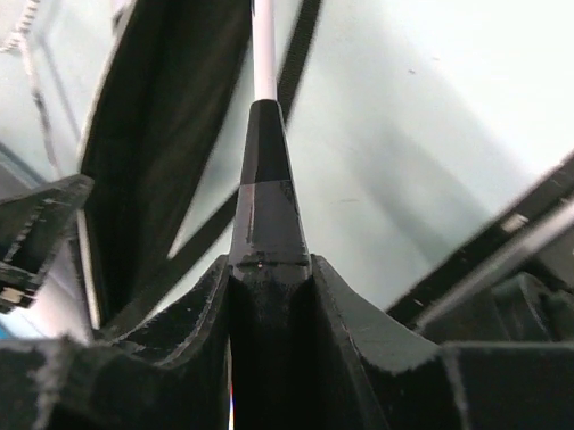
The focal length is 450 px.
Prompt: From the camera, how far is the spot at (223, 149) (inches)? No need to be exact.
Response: I'd estimate 16 in.

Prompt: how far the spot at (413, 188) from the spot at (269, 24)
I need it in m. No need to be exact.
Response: That's roughly 0.22 m.

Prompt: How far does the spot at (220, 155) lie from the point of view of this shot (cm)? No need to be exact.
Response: Somewhere near 40 cm.

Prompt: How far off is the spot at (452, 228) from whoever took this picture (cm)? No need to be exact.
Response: Approximately 32 cm.

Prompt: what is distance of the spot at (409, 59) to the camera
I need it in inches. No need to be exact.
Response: About 13 in from the camera.

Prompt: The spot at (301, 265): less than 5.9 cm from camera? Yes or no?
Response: no

